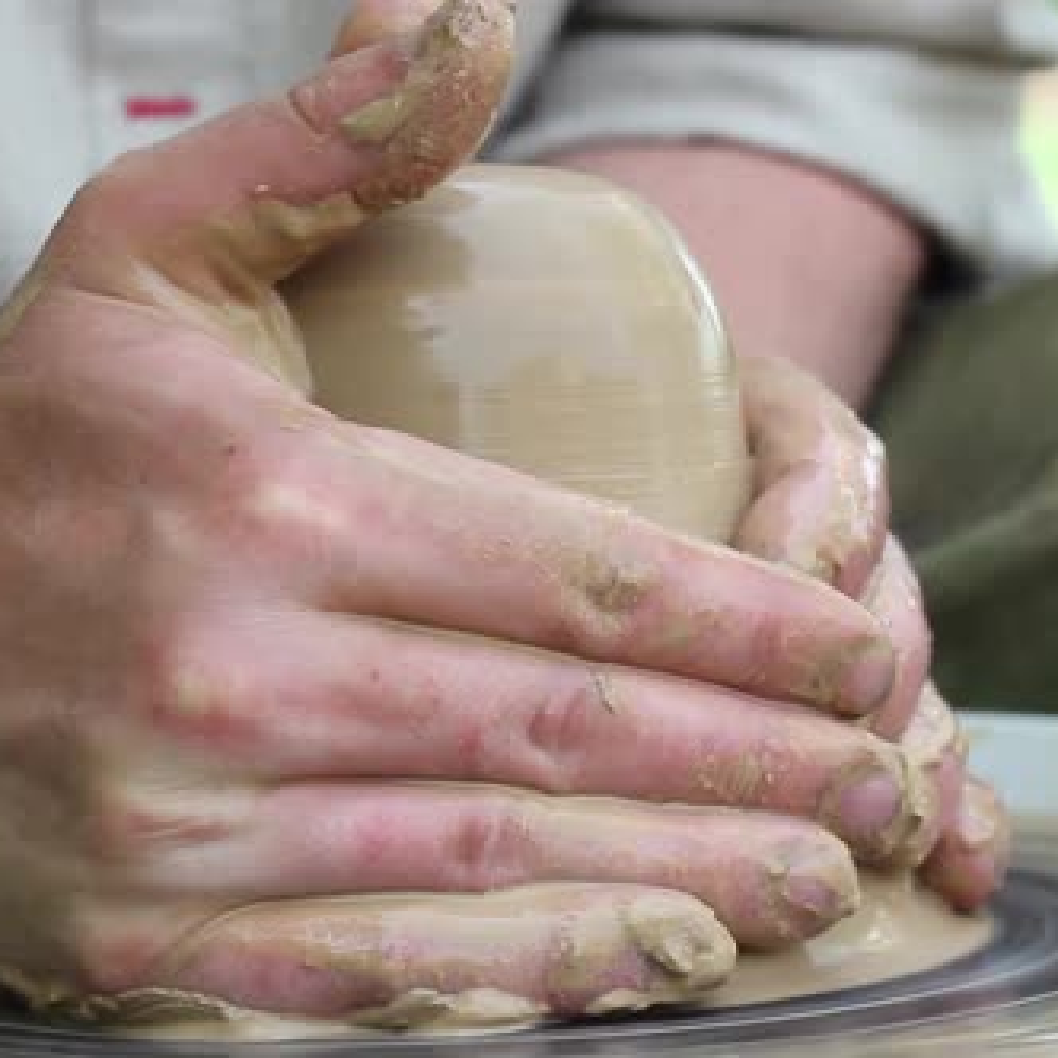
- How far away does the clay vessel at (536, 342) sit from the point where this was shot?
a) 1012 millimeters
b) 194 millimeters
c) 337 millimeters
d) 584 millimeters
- d) 584 millimeters
